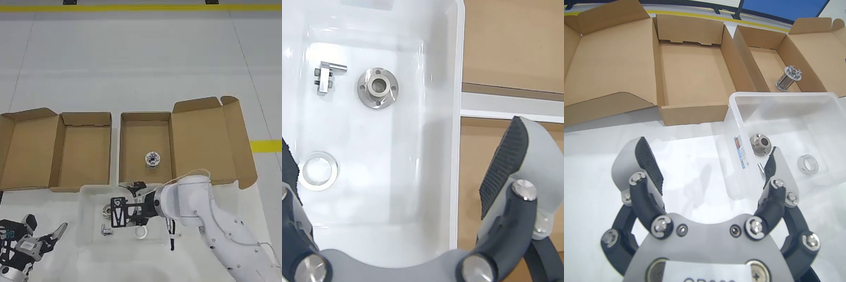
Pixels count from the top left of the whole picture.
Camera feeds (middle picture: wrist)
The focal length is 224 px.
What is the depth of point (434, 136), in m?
0.268
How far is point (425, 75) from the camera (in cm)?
31.6
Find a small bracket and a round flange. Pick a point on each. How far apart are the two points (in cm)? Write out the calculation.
Small bracket: pixel (328, 74), depth ≈ 28.8 cm
Round flange: pixel (377, 88), depth ≈ 30.4 cm
Difference across the image ≈ 6.3 cm
Depth difference = 30.4 − 28.8 = 1.6 cm
Distance = √(difference across the image² + depth difference²) = √(6.3² + 1.6²) = 6.5 cm
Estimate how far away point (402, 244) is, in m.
0.303
